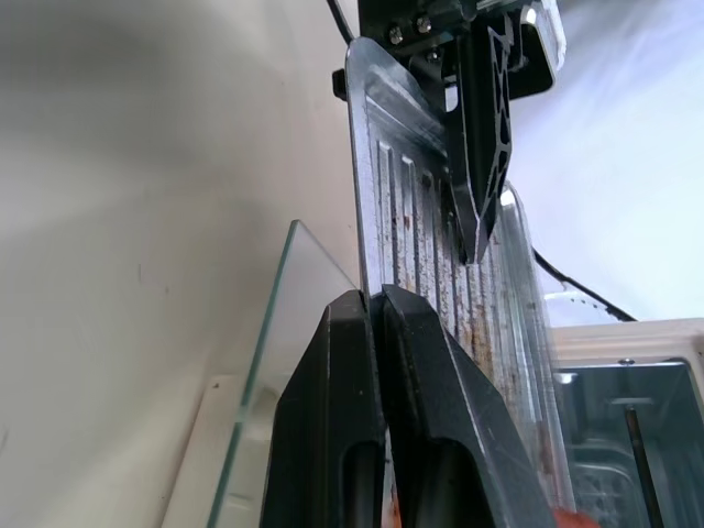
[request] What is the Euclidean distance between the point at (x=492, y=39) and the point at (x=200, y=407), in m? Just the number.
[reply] 0.175
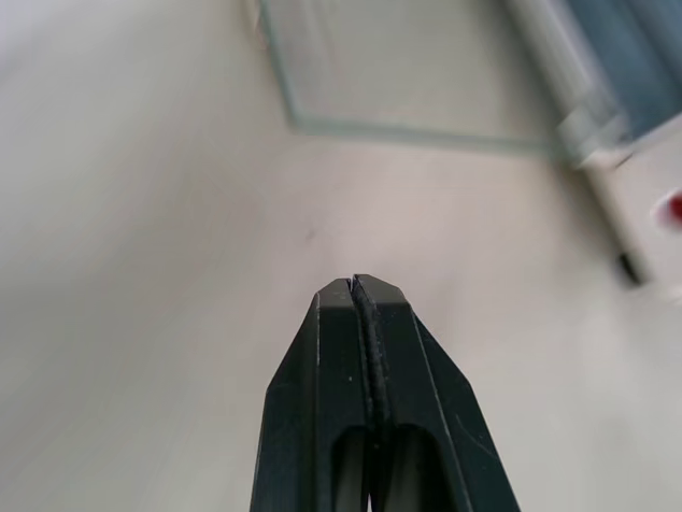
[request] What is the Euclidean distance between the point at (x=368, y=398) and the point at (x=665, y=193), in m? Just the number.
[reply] 0.186
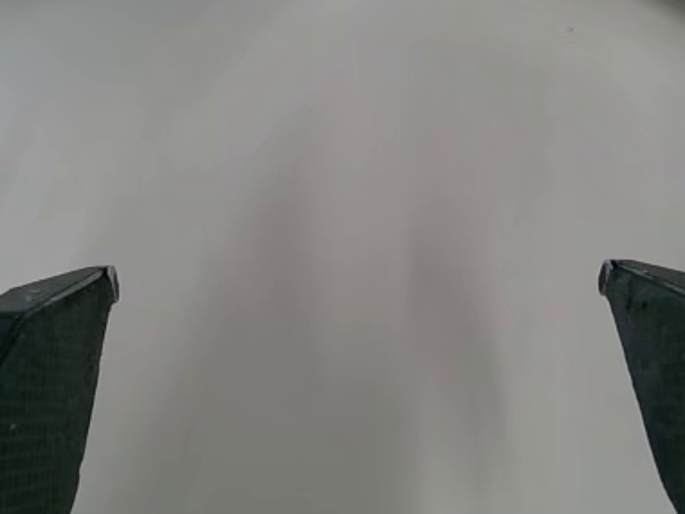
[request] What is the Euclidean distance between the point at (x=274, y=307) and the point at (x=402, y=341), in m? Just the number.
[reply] 0.031
